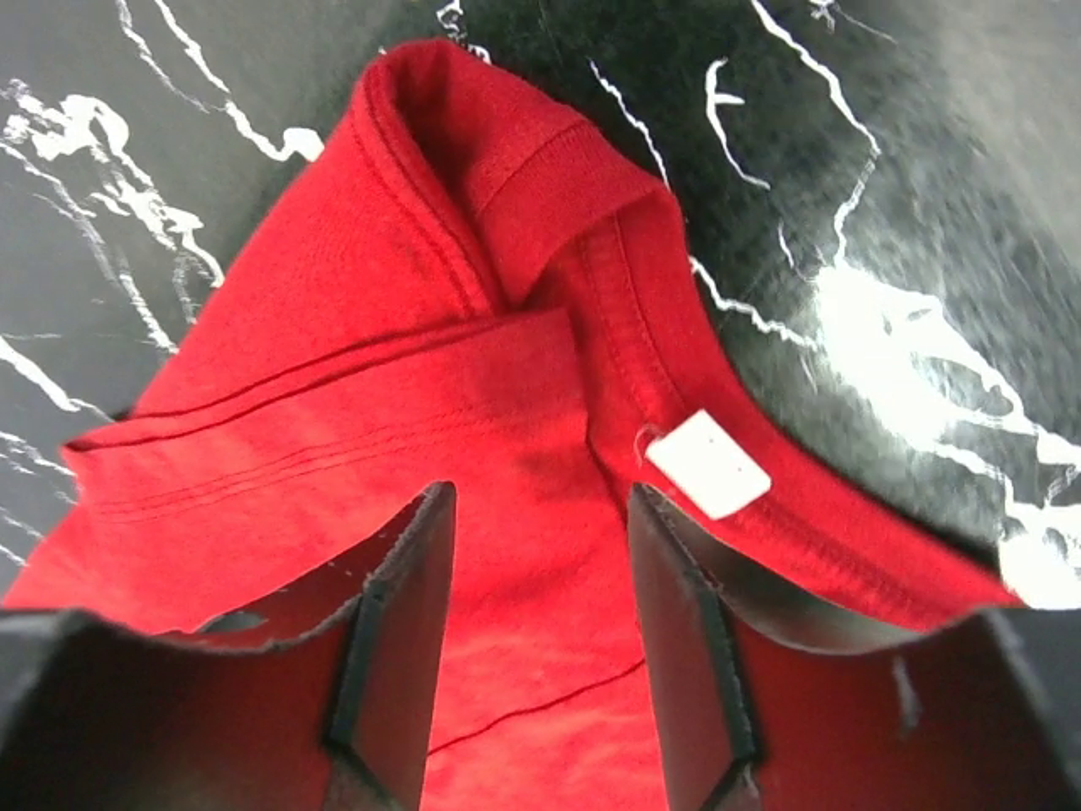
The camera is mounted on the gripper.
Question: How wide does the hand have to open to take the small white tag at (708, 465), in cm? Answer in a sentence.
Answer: The small white tag at (708, 465) measures 2.7cm across.

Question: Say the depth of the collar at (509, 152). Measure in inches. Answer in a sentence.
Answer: Seen from the camera, the collar at (509, 152) lies at a depth of 5.5in.

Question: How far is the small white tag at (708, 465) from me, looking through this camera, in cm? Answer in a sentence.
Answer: The z-distance from the camera to the small white tag at (708, 465) is 16.7cm.

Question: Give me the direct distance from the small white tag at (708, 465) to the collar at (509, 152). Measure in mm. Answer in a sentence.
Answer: From the small white tag at (708, 465) to the collar at (509, 152) it is 88mm.

